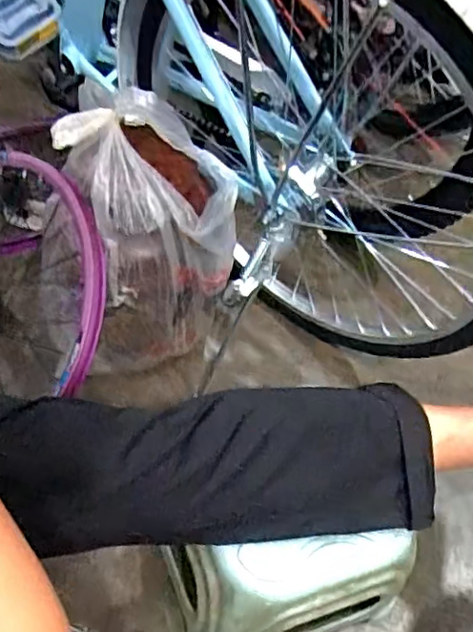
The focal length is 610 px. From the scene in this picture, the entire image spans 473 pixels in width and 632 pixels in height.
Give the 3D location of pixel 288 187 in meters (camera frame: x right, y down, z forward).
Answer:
(0.060, -0.151, 0.760)

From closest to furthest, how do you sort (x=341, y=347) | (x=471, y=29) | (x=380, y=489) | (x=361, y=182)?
(x=471, y=29) < (x=380, y=489) < (x=361, y=182) < (x=341, y=347)

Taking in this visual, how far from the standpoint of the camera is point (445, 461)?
63.4 cm

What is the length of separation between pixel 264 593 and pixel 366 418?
0.192 m

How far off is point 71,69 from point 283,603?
0.781 meters

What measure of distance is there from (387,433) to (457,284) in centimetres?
24.6

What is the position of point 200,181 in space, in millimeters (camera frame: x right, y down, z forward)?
(-47, -165, 785)

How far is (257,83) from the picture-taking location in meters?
0.810

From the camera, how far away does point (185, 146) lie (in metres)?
0.737

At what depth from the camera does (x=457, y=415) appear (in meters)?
0.628

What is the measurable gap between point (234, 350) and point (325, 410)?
1.385ft

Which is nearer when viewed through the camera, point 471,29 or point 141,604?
point 471,29

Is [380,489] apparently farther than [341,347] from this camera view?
No

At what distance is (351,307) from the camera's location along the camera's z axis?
1.072 m

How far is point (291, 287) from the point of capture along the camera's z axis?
3.425 ft

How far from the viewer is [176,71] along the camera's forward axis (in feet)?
2.759

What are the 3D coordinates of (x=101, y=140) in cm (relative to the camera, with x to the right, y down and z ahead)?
(-14.8, -18.8, 67.8)

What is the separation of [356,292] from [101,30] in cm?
55.8

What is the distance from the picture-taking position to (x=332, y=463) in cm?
58.7

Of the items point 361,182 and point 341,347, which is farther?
point 341,347

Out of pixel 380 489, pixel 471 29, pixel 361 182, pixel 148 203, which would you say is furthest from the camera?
pixel 361 182

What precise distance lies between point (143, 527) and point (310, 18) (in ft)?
2.415

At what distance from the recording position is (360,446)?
58.8 cm
